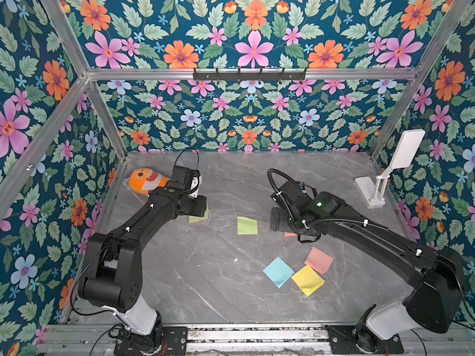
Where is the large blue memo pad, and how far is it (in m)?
(279, 271), 0.882 m
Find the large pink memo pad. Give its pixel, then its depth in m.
(318, 260), 0.901 m
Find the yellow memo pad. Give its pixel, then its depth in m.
(307, 280), 0.858 m
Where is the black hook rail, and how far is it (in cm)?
(199, 74), 93.5 cm
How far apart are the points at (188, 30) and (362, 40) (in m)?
0.575
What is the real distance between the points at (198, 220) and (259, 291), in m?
0.339
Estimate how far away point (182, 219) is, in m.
1.006
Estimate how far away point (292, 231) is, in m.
0.722
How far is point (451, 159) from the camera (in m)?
0.839
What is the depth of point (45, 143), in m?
0.738
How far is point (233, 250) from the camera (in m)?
0.931
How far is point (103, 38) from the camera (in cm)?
86.5
